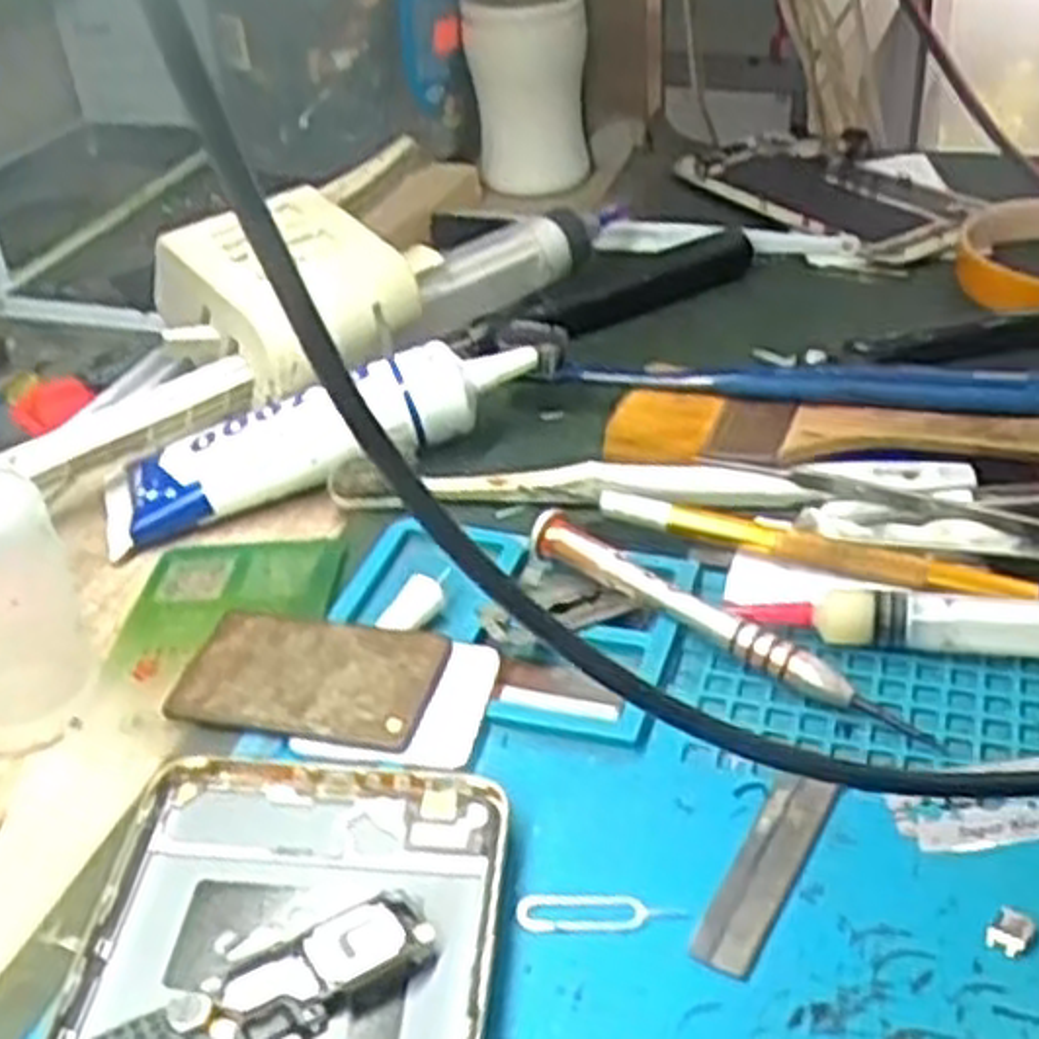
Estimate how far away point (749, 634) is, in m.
0.310
